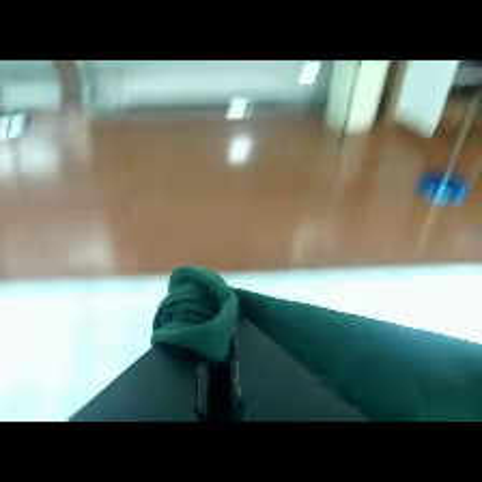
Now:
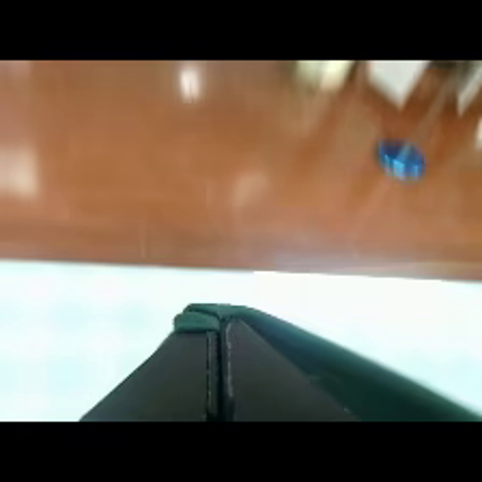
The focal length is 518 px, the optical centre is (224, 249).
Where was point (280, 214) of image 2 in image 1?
[298, 229]
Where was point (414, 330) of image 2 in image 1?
[415, 305]
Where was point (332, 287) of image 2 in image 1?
[342, 279]
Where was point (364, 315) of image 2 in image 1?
[371, 297]
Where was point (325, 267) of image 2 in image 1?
[338, 266]
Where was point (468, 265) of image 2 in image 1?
[468, 252]
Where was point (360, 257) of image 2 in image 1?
[368, 254]
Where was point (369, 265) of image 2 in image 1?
[376, 260]
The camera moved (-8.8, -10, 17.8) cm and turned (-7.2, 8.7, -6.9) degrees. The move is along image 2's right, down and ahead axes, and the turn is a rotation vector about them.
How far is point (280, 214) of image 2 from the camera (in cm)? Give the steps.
In image 1: (298, 229)
Lens distortion: small
With the camera's turn undone = (298, 229) rotated by (7.2, -8.7, 6.9) degrees = (225, 168)
Shift in x = 225 − 280 = -55 px
Pixels from centre = 225 − 224 = 1 px
Depth = (focal length × move right − pixels from centre × move ahead) ÷ shift = (518 × (-8.8) − 1 × 17.8) ÷ (-55) = (-4558.4 − 17.8) ÷ (-55) = -4576.2 ÷ (-55) = 83.2 cm
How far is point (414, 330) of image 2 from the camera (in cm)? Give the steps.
In image 1: (415, 305)
Lens distortion: small
With the camera's turn undone = (415, 305) rotated by (7.2, -8.7, 6.9) degrees = (325, 256)
Shift in x = 325 − 414 = -89 px
Pixels from centre = 325 − 224 = 101 px
Depth = (focal length × move right − pixels from centre × move ahead) ÷ shift = (518 × (-8.8) − 101 × 17.8) ÷ (-89) = (-4558.4 − 1797.8) ÷ (-89) = -6356.2 ÷ (-89) = 71.4 cm
